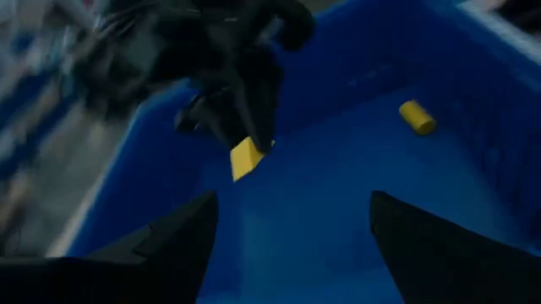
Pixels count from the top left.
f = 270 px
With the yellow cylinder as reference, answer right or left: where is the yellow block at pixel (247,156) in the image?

left

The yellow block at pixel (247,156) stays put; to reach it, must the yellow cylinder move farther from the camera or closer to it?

closer

